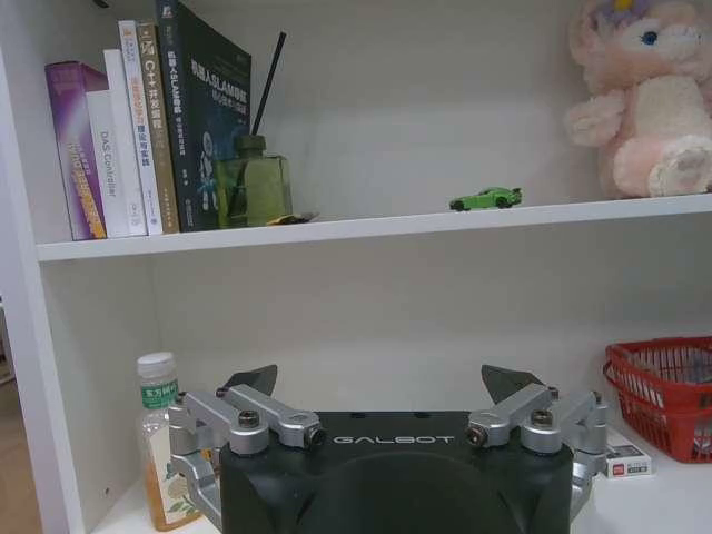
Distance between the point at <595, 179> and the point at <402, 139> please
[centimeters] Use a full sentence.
Measured in 3D, the distance from the point at <595, 179> to the point at <402, 139> is 30.6 cm.

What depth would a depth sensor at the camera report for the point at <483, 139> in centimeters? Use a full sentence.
The point at <483, 139> lies at roughly 67.0 cm from the camera.

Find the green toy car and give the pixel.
<486, 199>

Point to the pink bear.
<644, 94>

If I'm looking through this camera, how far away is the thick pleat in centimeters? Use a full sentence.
I can't see the thick pleat here.

